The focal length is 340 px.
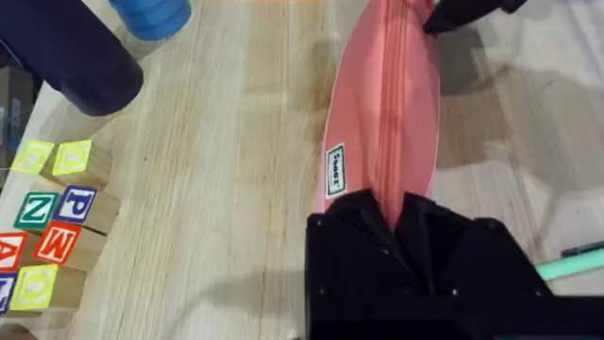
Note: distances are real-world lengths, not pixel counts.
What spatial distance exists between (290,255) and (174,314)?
0.095 meters

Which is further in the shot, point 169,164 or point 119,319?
point 169,164

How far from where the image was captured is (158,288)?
0.862ft

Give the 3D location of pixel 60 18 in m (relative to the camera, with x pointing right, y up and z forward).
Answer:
(-0.189, 0.123, 0.272)

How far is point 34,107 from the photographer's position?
1.181 ft

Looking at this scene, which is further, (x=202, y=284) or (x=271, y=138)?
(x=271, y=138)

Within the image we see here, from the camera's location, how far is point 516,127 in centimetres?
28.1

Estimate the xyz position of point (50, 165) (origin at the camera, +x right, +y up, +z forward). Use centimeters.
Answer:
(-21.2, 0.7, 29.2)

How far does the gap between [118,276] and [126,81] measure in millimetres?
184

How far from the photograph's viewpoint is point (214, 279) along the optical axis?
26.0 centimetres

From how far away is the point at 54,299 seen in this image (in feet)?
0.799

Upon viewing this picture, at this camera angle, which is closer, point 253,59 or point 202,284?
point 202,284

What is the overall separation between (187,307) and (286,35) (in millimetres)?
272

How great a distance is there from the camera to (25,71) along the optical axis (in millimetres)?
1577

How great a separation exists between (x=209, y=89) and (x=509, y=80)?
276 mm

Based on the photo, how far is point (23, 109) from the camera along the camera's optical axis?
1.464 meters

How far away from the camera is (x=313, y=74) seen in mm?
331
